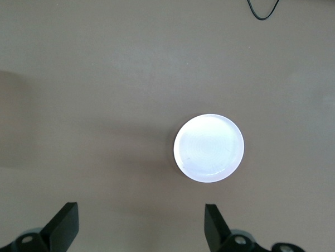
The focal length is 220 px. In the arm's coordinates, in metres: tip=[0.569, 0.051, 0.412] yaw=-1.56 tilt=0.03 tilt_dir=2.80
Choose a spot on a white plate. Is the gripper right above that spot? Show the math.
White plate: at (208, 147)
Going straight down, the gripper lands at: (154, 131)
Error right in the picture ≈ 0.147 m
Error up in the picture ≈ -0.048 m
Picture right, in the arm's axes = (cos(yaw), sin(yaw)) = (cos(-1.56), sin(-1.56)) = (0.011, -1.000)
Picture up, in the arm's axes = (-sin(yaw), cos(yaw)) = (1.000, 0.011)
Move = error right × picture right + error up × picture up = 0.147 × (0.011, -1.000) + (-0.048) × (1.000, 0.011) = (-0.046, -0.148) m
Goal = tip + move = (0.569, 0.051) + (-0.046, -0.148) = (0.523, -0.097) m
Distance to move = √((-0.046)² + (-0.148)²) = 0.155 m
Lined up (within 0.02 m)? 0.155 ≥ 0.02, so no
